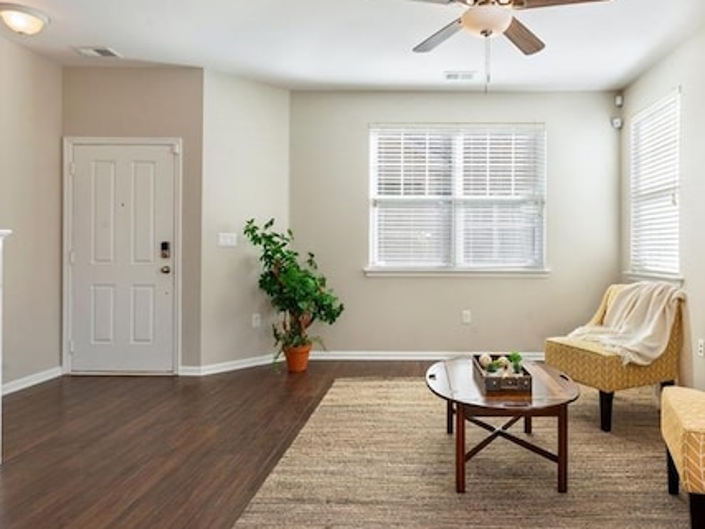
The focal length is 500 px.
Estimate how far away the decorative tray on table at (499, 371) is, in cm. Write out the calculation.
Opposite edges: (474, 373), (530, 374)
Actual size ≈ 27.3 cm
Size in the image = sqrt((530 - 474)^2 + (374 - 373)^2) = 56 px
Depth = focal length * actual size / size in the image = 500 * 27.3 / 56 = 243.8 cm
